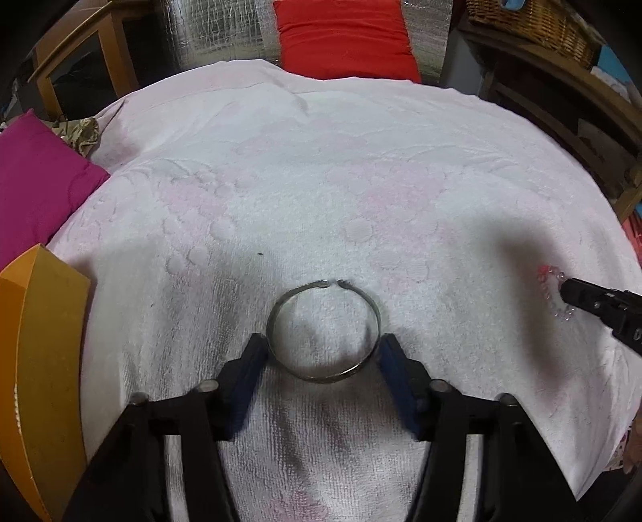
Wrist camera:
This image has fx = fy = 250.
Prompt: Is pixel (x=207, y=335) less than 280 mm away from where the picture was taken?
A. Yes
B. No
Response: A.

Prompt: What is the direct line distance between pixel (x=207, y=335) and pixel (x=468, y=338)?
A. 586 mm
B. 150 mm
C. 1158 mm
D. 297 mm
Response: B.

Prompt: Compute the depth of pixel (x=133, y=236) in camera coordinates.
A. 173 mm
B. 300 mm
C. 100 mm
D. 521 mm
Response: A.

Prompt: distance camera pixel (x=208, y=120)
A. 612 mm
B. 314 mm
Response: B.

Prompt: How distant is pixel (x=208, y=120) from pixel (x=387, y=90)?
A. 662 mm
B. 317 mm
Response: B.

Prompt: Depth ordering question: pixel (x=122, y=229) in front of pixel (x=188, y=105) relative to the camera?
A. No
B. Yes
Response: B.

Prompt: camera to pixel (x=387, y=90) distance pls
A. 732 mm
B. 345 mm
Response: B.

